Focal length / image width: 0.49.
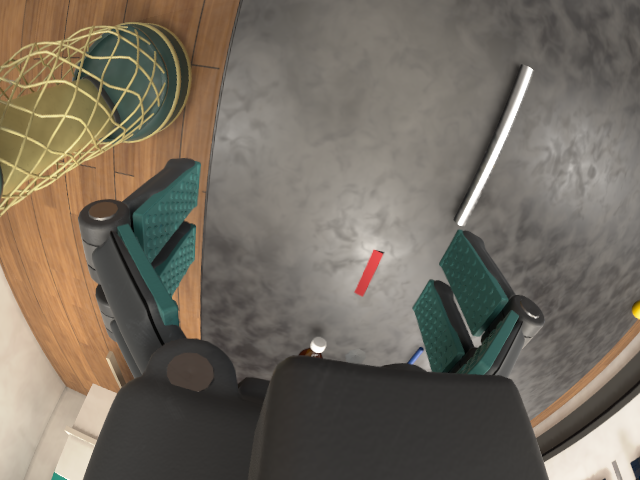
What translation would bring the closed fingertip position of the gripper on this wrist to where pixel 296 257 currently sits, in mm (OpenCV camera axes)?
(-36, 25, 335)

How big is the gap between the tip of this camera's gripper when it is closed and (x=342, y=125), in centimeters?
26.8

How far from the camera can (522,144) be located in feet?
1.177

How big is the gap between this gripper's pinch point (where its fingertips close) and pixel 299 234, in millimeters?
314

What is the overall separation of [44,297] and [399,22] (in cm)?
332.8

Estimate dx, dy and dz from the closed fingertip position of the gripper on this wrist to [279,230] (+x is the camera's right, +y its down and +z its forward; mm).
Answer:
(-59, -16, 309)

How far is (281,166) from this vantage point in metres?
0.392

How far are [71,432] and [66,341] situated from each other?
128.3 centimetres

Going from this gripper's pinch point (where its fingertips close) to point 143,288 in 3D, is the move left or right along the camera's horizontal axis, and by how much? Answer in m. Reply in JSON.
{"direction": "left", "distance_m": 0.038}

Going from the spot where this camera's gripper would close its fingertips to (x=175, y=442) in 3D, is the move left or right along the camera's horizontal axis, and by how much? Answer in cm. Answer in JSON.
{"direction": "left", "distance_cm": 2.1}

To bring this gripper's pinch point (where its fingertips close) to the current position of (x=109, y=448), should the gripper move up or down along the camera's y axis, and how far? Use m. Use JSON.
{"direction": "down", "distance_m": 0.027}

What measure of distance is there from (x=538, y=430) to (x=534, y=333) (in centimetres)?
565.0

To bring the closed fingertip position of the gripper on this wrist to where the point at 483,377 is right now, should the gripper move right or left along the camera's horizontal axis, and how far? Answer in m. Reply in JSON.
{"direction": "right", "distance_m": 0.019}

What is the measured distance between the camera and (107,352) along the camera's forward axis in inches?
96.37

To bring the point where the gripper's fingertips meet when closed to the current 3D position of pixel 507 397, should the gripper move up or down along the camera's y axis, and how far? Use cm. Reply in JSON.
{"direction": "down", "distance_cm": 1.7}

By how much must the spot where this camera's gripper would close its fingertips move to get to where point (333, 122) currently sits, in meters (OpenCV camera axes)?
(0.016, -0.145, 0.224)

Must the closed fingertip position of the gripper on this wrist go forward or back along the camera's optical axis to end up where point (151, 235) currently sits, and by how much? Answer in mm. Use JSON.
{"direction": "back", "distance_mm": 50}

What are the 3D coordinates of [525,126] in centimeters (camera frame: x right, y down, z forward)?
(28.3, -15.6, 34.4)

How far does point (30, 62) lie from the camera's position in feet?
3.399

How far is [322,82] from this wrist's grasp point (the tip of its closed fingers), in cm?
27.1
